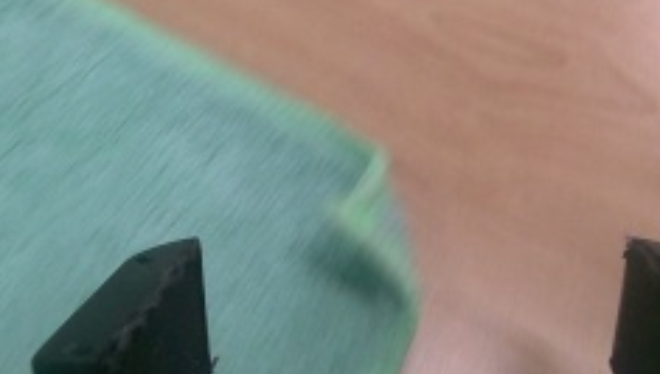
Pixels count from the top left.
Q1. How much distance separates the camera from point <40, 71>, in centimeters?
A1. about 16cm

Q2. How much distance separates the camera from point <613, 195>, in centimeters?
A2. about 14cm

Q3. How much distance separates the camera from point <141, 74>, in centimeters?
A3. about 16cm

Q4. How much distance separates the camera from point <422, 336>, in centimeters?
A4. about 12cm

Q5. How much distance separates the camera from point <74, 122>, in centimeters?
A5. about 15cm

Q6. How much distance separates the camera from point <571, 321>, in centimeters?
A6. about 13cm

